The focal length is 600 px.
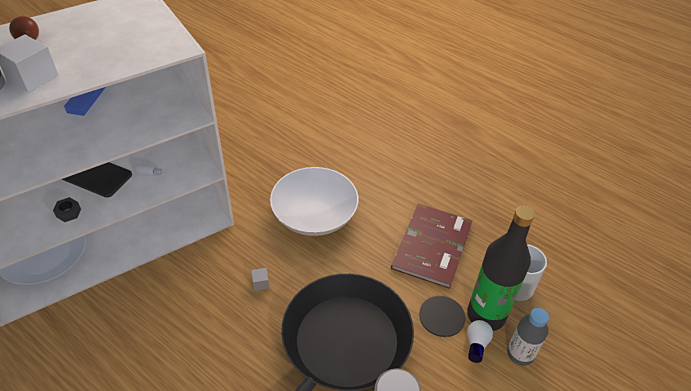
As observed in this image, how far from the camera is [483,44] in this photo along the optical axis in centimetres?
179.8

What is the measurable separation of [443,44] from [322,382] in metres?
1.128

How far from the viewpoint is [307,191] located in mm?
1356

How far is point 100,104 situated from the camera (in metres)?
1.106

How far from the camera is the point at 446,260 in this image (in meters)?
1.236

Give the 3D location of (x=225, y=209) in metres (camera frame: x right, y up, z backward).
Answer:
(-0.259, -0.031, -1.296)

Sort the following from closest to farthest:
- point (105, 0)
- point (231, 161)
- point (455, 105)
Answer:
point (105, 0)
point (231, 161)
point (455, 105)

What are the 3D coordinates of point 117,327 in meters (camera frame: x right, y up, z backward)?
(-0.426, -0.246, -1.127)

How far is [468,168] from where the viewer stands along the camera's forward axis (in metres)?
1.440

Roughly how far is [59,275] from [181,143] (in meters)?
0.349

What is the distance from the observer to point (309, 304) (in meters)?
1.154

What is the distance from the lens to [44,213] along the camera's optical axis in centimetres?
111.5

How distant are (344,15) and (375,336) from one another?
112.4 cm

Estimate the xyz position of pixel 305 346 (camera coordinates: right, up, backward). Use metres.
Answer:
(-0.074, -0.278, -1.106)

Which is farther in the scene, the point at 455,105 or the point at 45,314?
the point at 455,105

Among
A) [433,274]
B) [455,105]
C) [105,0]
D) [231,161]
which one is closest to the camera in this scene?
[105,0]

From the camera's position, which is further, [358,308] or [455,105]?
[455,105]

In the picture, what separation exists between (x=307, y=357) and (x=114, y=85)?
24.72 inches

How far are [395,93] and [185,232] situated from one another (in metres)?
0.689

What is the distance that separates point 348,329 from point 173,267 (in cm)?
37.9

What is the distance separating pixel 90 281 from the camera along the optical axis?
1187mm

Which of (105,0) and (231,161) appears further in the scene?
(231,161)

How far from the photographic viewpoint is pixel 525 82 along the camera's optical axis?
65.96 inches
